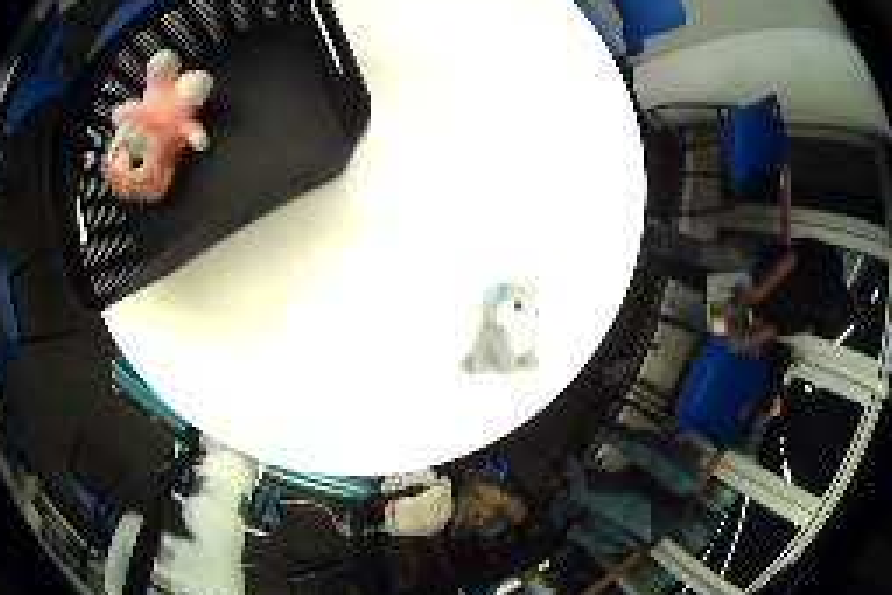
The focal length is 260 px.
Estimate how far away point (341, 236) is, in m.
0.316
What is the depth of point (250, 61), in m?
0.234
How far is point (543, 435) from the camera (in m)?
1.548
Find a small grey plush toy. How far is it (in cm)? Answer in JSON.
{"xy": [508, 320], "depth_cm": 34.4}
